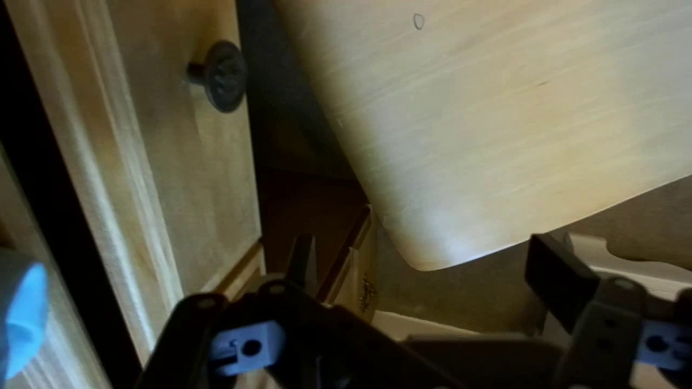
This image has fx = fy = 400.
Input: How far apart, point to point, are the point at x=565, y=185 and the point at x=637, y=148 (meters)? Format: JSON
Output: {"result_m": 0.069}
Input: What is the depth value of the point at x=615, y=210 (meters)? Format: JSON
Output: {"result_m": 0.806}
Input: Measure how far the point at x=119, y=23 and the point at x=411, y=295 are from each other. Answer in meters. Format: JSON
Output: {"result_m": 1.005}
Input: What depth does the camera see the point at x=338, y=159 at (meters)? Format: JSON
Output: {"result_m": 0.929}
